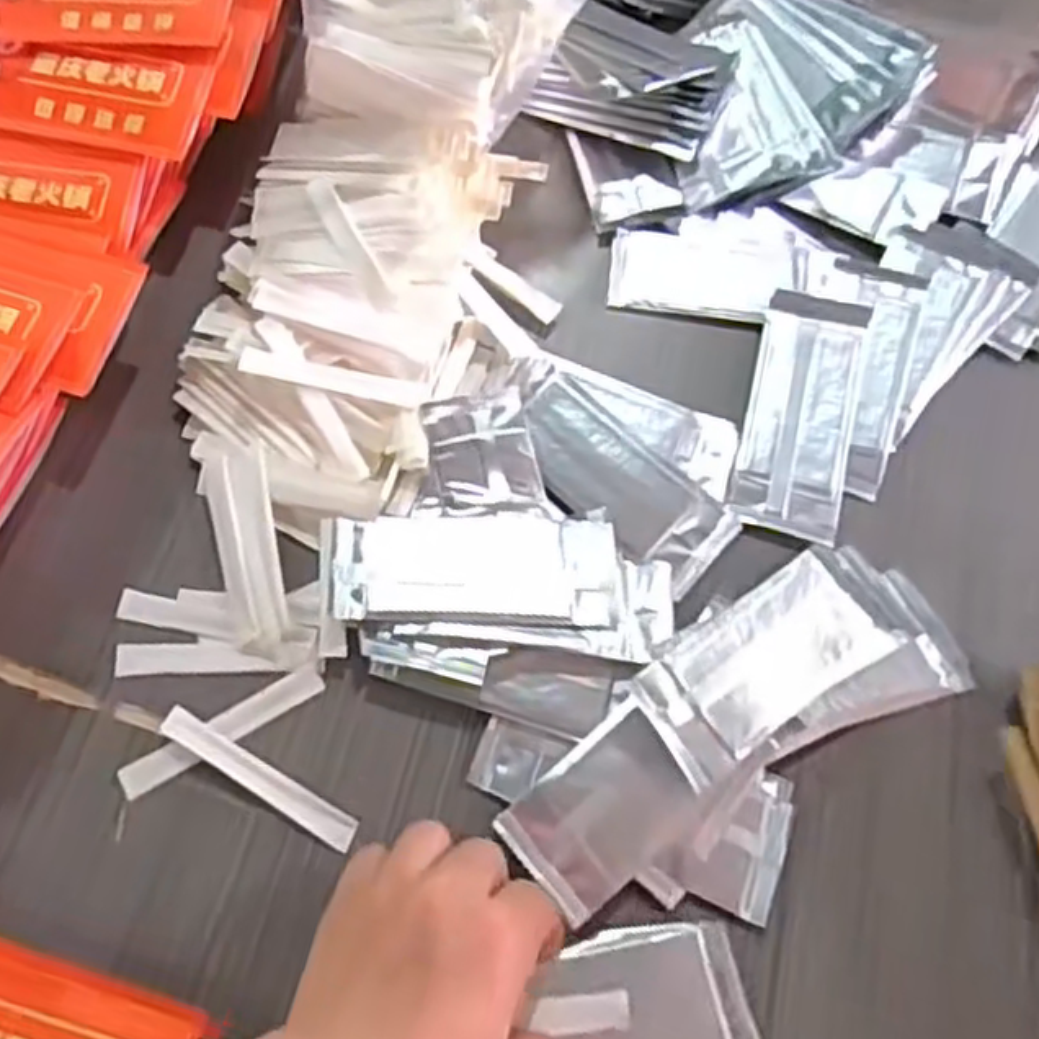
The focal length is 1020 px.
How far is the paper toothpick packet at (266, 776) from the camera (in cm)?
42.4
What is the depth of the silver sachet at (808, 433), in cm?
49.9
